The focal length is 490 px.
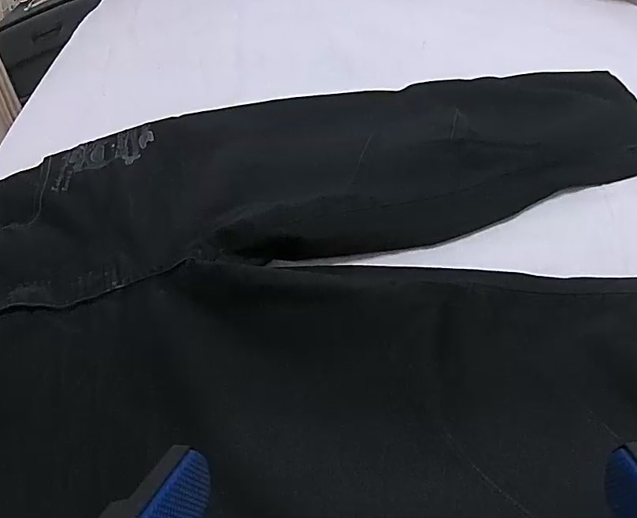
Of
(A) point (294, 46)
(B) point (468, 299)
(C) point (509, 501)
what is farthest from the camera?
(A) point (294, 46)

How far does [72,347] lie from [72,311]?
0.097 ft

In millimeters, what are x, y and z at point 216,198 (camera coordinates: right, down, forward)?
(-76, -45, 355)

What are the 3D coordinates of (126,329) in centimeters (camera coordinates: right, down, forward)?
(-12.1, 4.0, 28.6)

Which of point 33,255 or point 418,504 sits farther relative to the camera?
point 33,255

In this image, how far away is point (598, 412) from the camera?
212 mm

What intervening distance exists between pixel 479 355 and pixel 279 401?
107 mm

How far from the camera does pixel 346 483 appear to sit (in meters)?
0.209

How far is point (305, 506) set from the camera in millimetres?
204

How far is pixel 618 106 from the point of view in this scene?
0.396 meters

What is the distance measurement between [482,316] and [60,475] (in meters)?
0.257

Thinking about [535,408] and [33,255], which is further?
[33,255]

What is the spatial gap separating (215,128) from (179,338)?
0.216 meters

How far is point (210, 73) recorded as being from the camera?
511mm

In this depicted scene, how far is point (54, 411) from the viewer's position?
0.254 meters

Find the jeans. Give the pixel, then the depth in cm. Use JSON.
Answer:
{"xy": [365, 374], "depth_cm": 24.6}

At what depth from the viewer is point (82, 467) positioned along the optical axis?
23.0 cm

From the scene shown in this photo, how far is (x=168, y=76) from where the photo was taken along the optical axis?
1.711 feet
